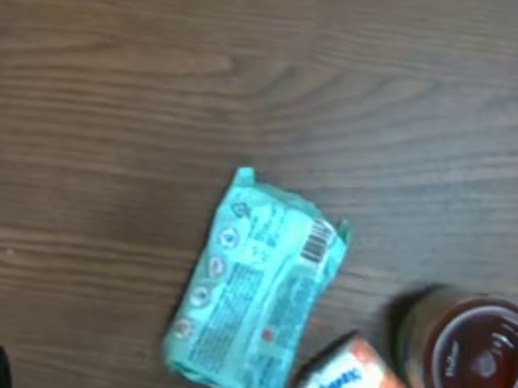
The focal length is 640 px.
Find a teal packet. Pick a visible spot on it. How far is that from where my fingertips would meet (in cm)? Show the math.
Where the fingertips would meet: pixel (295, 371), depth ≈ 9.5 cm
Teal packet: pixel (274, 251), depth ≈ 36.7 cm
Ahead = object depth - fingertip depth = 36.7 - 9.5 = 27.2 cm
Right of the fingertips ≈ -1.4 cm
Down from the fingertips ≈ 2.7 cm
Total distance = sqrt(ahead^2 + right^2 + down^2) = sqrt(27.2^2 + (-1.4)^2 + 2.7^2) = 27.4 cm
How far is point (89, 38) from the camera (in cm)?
40.5
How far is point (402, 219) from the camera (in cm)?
39.1
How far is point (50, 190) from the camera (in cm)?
38.9
